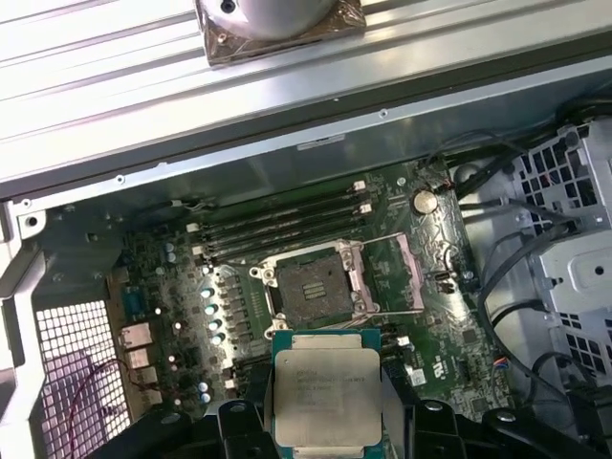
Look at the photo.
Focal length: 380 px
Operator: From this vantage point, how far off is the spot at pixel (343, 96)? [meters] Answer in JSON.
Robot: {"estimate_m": 0.192}
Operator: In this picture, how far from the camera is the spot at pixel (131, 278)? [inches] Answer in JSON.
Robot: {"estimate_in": 12.5}
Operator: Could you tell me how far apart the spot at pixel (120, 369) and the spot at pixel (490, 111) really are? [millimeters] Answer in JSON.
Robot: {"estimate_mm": 323}
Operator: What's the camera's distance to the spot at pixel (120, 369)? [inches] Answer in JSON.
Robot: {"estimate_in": 11.6}
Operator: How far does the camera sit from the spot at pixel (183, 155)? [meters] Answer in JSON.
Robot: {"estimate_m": 0.192}
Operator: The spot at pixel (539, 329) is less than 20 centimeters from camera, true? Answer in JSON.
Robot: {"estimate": false}
